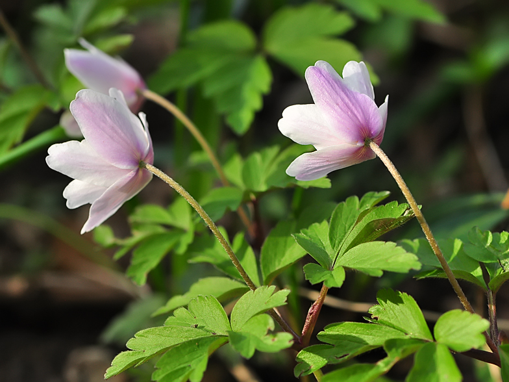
Input: How much is the distance from the green leaf located at x=220, y=71 to the pink and white flower located at x=103, y=154?
A: 6.5 centimetres
B: 9.6 centimetres
Output: A
Input: i wonder if the green leaf located at x=220, y=71 is wider than 1 centimetre
A: Yes
B: No
Output: A
Input: How long does the red-brown stem segment located at x=313, y=317 measure from end to end, in centimetres?
Output: 1.2 centimetres
